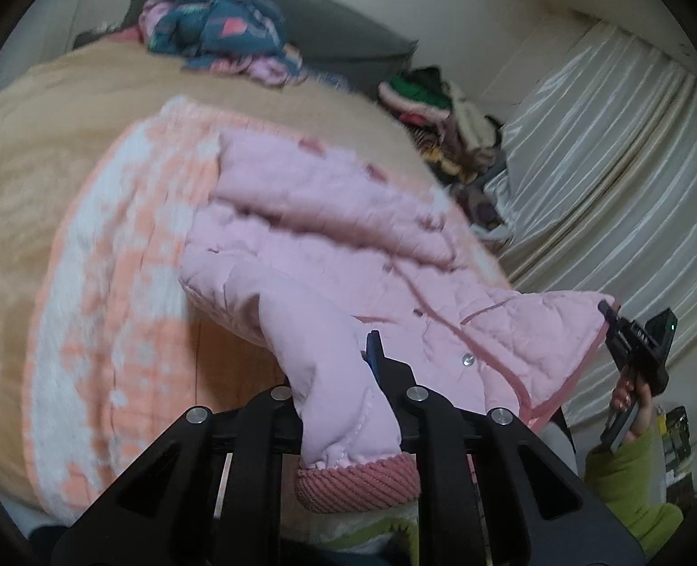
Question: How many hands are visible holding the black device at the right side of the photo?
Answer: One hand is visible holding the black device.

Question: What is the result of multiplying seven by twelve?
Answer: The result of multiplying seven by twelve is eighty-four.

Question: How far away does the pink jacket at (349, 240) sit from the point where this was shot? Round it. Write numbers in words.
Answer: Forty-three centimetres

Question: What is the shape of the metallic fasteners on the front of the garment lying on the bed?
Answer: The metallic fasteners are round.

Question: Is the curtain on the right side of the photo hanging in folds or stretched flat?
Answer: The curtain is hanging in folds.

